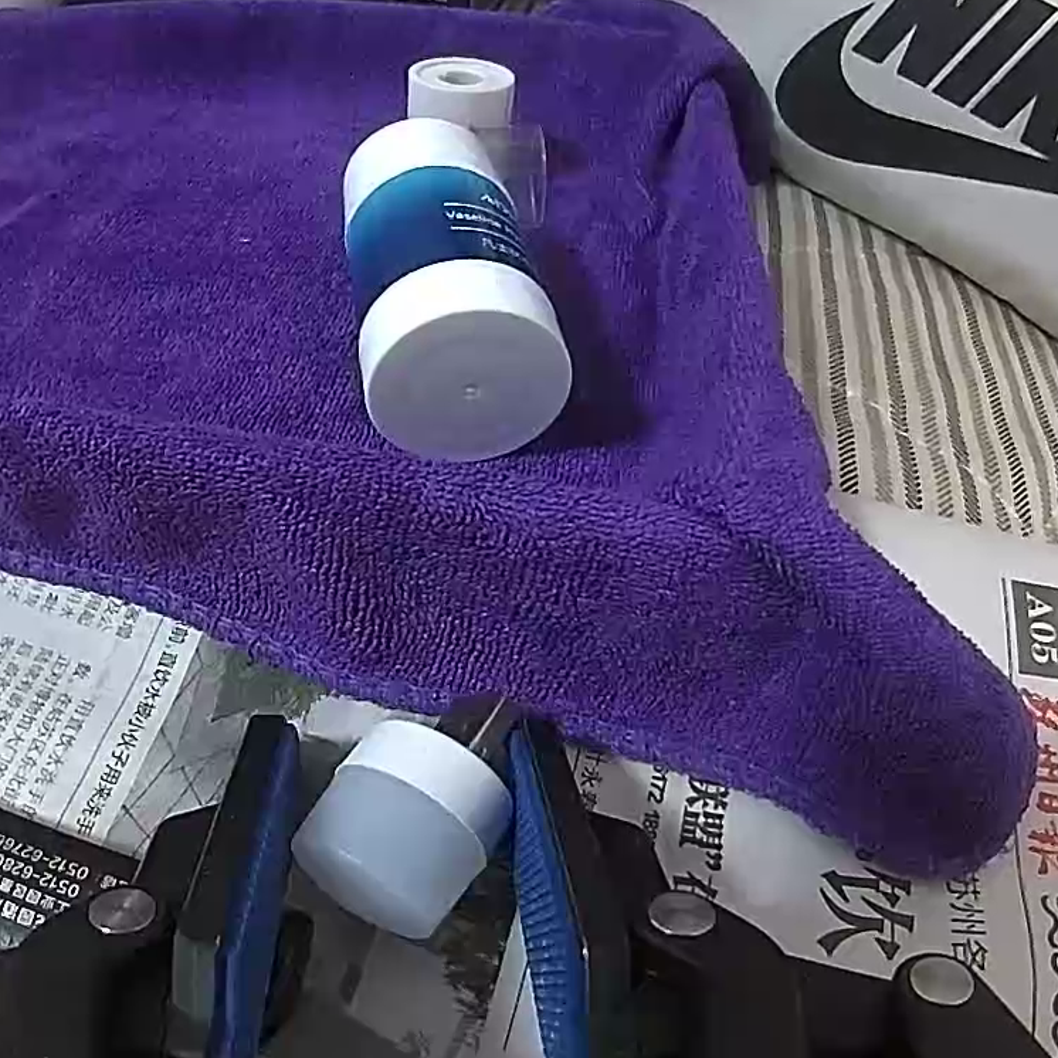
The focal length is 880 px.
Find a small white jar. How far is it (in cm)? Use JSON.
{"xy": [407, 823], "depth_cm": 10.3}
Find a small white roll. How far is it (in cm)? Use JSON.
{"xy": [457, 90], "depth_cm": 20.7}
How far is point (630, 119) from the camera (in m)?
0.23
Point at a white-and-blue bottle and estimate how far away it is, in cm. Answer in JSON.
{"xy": [457, 285], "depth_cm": 13.8}
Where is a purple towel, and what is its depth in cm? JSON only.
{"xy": [158, 355], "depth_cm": 18.1}
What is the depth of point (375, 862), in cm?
10.3
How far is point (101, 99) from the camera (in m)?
0.27
